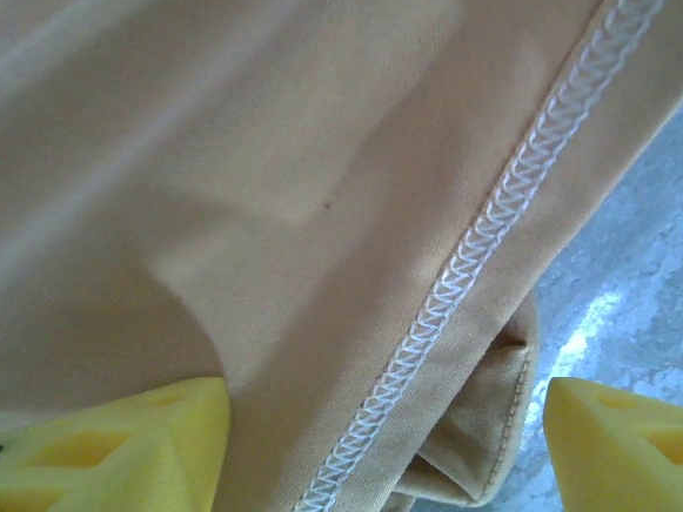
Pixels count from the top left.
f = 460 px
### How far are the tips of the gripper jaws from the cloth at [258, 142]?
Around 2.3 in, I'd say.

